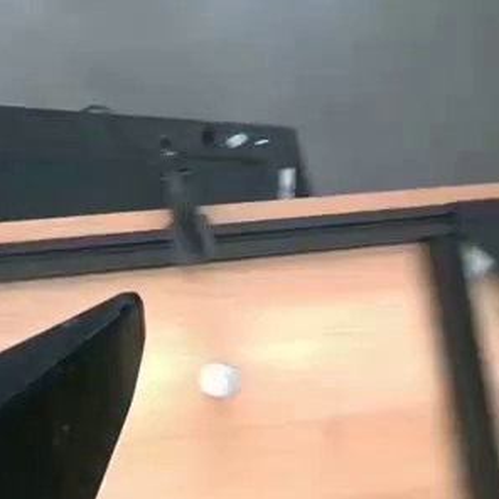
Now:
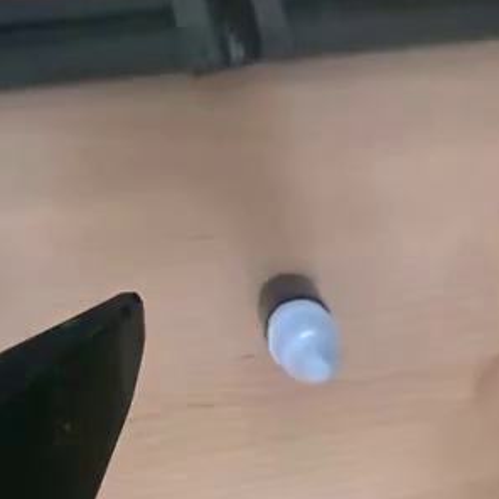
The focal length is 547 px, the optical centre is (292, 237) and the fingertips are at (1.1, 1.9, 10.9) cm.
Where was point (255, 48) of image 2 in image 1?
[201, 253]
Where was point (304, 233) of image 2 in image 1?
[228, 343]
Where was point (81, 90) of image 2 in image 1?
[128, 274]
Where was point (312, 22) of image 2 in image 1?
[227, 243]
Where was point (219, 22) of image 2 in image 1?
[188, 244]
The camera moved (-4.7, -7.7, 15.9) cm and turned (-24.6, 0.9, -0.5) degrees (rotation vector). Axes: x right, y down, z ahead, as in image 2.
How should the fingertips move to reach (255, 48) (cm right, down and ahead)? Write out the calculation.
Match in image 1: (201, 253)
Lens distortion: small
With the camera's turn undone = (201, 253) rotated by (24.6, -0.9, 0.5) degrees = (185, 4)
Parallax in x = 185 - 255 = -70 px
Pixels from centre = 185 - 292 = -107 px
Depth = (focal length * move right - pixels from centre * move ahead) / parallax = (547 * (-4.7) - (-107) * 15.9) / (-70) = (-2570.9 - (-1701.3)) / (-70) = -869.6 / (-70) = 12.4 cm
Right of the camera = (x - centre x) * depth / focal length = (255 - 292) * 12.4 / 547 = -0.8 cm
Down from the camera = (y - centre y) * depth / focal length = (48 - 237) * 12.4 / 547 = -4.3 cm
Offset = (right, down, depth) - fingertips = (-0.8, -4.3, 12.4) - (1.1, 1.9, 10.9) = (-1.9, -6.2, 1.5) cm
Is that point where the fingertips would close? no
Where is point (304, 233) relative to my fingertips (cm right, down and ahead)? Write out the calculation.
Match in image 1: (228, 343)
Lens distortion: small
With the camera's turn undone = (228, 343) rotated by (24.6, -0.9, 0.5) degrees = (219, 104)
Parallax in y = 104 - 233 = -129 px
Pixels from centre = 104 - 237 = -133 px
Depth = (focal length * move down - pixels from centre * move ahead) / parallax = (547 * (-7.7) - (-133) * 15.9) / (-129) = (-4211.9 - (-2114.7)) / (-129) = -2097.2 / (-129) = 16.3 cm
Right of the camera = (x - centre x) * depth / focal length = (304 - 292) * 16.3 / 547 = 0.4 cm
Down from the camera = (y - centre y) * depth / focal length = (233 - 237) * 16.3 / 547 = -0.1 cm
Offset = (right, down, depth) - fingertips = (0.4, -0.1, 16.3) - (1.1, 1.9, 10.9) = (-0.7, -2.0, 5.4) cm
Is that point where the fingertips would close? no
